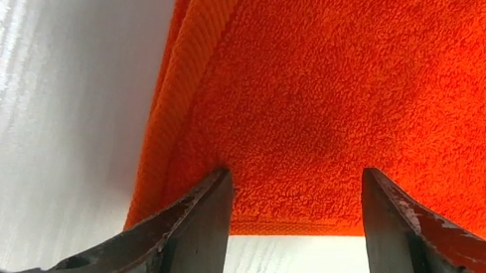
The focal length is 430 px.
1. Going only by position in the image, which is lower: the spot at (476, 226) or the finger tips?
the spot at (476, 226)
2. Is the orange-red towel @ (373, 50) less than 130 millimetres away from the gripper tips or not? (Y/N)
Y
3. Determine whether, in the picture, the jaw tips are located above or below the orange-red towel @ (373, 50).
below
